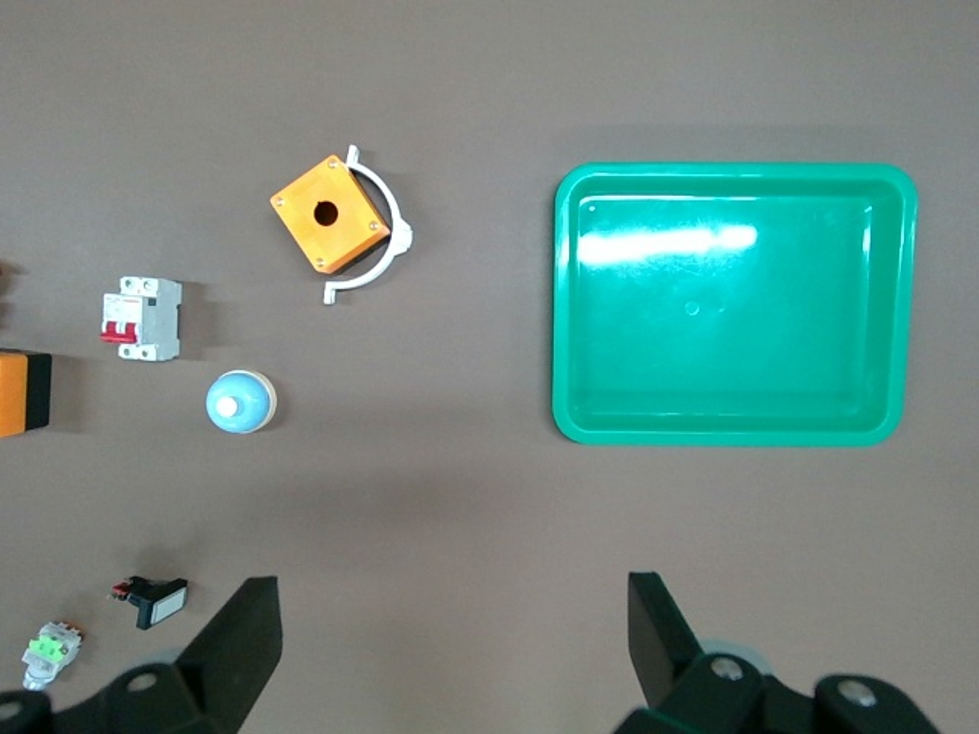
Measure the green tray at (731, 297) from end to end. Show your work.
True span ≈ 33.1 cm
Edges: (556, 302), (909, 305)
Apparent span = √((909 - 556)² + (305 - 302)²) = 353 px
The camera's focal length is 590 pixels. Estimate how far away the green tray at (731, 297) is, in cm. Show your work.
Depth = focal length × true span / apparent span = 590 × 33.1 / 353 = 55.3 cm
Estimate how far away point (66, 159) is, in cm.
57.9
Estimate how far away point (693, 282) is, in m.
0.575
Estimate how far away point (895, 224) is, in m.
0.545
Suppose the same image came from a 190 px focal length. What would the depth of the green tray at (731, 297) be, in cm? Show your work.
Depth = focal length × true span / apparent span = 190 × 33.1 / 353 = 17.8 cm
